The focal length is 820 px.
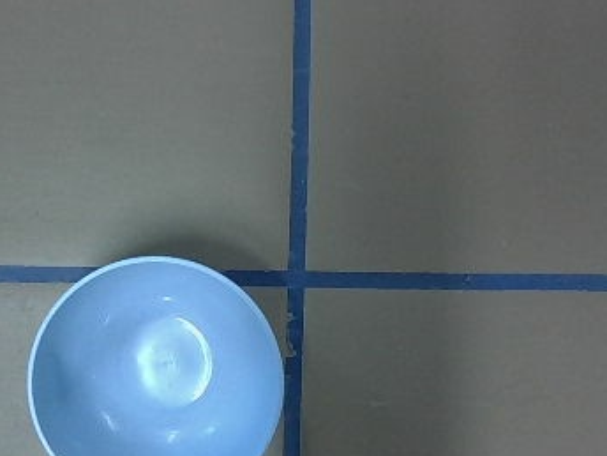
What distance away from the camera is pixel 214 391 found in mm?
469

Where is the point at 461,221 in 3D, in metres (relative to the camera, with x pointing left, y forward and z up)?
(-0.092, 0.485, 0.004)

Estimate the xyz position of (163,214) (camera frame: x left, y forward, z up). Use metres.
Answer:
(0.082, 0.476, 0.008)

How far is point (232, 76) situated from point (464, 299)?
188 mm

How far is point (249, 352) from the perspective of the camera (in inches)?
17.74

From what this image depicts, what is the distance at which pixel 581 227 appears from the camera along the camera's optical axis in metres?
0.489

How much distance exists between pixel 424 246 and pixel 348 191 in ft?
0.180

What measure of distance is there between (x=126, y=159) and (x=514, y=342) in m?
0.252

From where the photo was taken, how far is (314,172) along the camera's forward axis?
18.84 inches

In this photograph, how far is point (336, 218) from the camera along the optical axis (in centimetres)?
48.1

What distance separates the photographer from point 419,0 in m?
0.477

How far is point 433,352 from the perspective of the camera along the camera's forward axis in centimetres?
48.7

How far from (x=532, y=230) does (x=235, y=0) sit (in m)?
0.218

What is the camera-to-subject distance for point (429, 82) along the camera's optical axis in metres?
0.480

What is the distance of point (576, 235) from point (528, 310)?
51 millimetres

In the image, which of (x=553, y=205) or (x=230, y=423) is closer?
(x=230, y=423)

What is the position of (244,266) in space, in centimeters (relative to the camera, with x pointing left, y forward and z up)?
(3.5, 48.0, -2.2)

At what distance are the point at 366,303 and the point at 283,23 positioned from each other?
0.169 m

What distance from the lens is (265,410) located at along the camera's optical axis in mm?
437
